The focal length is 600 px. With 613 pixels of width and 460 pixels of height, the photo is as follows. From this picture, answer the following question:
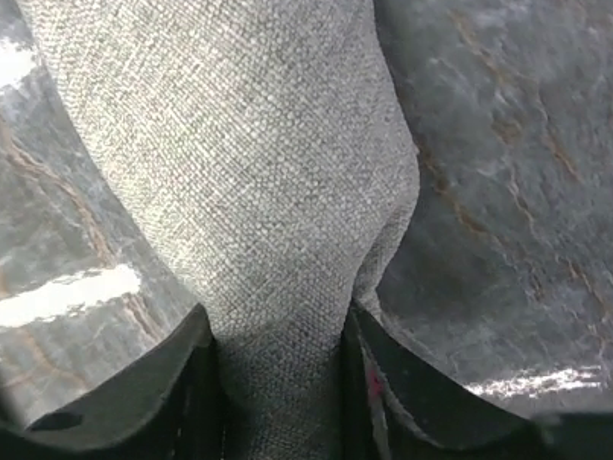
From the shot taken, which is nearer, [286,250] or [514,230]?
[286,250]

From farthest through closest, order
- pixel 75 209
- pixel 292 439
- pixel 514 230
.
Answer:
pixel 75 209 → pixel 514 230 → pixel 292 439

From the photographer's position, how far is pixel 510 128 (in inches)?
5.17

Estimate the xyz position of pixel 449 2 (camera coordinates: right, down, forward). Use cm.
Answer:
(3.0, -4.8, 12.6)

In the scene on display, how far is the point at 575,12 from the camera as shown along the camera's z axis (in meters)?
0.12

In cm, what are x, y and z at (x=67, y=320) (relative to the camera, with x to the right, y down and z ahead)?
(-7.4, 2.8, 18.2)

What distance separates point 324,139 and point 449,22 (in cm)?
4.8

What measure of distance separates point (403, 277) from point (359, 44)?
0.07 meters

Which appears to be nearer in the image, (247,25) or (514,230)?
(247,25)

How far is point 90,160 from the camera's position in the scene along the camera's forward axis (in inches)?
6.35

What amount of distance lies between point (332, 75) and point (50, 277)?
4.76 inches

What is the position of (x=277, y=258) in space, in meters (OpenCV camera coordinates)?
(-0.005, 0.005, 0.104)

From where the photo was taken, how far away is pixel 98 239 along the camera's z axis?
17.0 cm

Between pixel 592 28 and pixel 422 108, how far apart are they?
0.122 feet

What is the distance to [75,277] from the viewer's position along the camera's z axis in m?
0.18

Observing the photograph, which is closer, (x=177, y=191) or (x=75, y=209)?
(x=177, y=191)

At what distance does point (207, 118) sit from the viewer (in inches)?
3.79

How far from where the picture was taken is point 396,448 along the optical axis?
2.63 inches

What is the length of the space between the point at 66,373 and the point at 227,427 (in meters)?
0.10

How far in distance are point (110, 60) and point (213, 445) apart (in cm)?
7.1

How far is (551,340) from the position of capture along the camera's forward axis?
5.70 inches

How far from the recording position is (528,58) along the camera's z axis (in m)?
0.13

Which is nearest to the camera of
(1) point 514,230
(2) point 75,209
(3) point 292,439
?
(3) point 292,439
